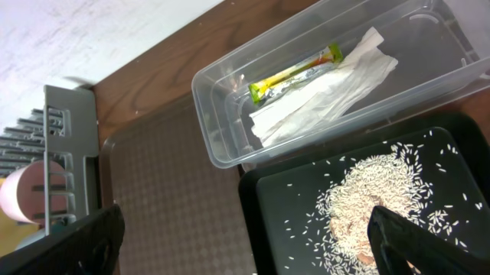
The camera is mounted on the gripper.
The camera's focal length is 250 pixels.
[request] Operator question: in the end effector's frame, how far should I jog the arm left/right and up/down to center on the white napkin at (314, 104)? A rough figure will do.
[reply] Right by 10 cm; down by 3 cm.
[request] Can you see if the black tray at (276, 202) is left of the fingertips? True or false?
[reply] False.
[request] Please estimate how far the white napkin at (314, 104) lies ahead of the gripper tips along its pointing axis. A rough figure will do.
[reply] Around 26 cm.
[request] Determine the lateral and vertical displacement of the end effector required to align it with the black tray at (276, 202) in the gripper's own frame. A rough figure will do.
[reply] Right by 5 cm; down by 16 cm.
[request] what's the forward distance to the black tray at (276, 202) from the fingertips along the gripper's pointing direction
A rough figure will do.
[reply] Around 21 cm.
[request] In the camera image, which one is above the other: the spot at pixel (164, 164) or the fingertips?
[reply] The spot at pixel (164, 164).
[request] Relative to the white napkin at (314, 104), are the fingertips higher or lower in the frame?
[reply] Lower.
